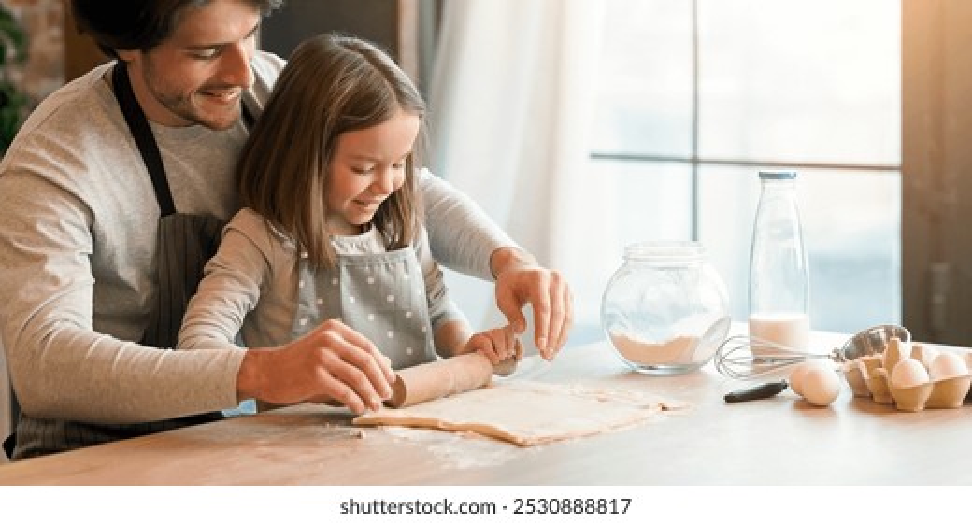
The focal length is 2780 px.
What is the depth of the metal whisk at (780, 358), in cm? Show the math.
Endpoints: (714, 356), (908, 342)
True span ≈ 26.4 cm
Span in the image = √((908 − 714)² + (356 − 342)²) = 195 px
Depth = focal length × true span ÷ span in the image = 2780 × 26.4 ÷ 195 = 376.4 cm
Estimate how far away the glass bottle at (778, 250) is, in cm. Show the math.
Endpoints: (779, 170), (779, 347)
True span ≈ 24.1 cm
Span in the image = 347 − 170 = 177 px
Depth = focal length × true span ÷ span in the image = 2780 × 24.1 ÷ 177 = 378.5 cm
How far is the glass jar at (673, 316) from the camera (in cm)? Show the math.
Endpoints: (665, 241), (665, 375)
True span ≈ 18.1 cm
Span in the image = 375 − 241 = 134 px
Depth = focal length × true span ÷ span in the image = 2780 × 18.1 ÷ 134 = 375.5 cm
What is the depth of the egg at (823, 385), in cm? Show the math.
Endpoints: (821, 363), (821, 406)
True span ≈ 5.5 cm
Span in the image = 406 − 363 = 43 px
Depth = focal length × true span ÷ span in the image = 2780 × 5.5 ÷ 43 = 355.6 cm
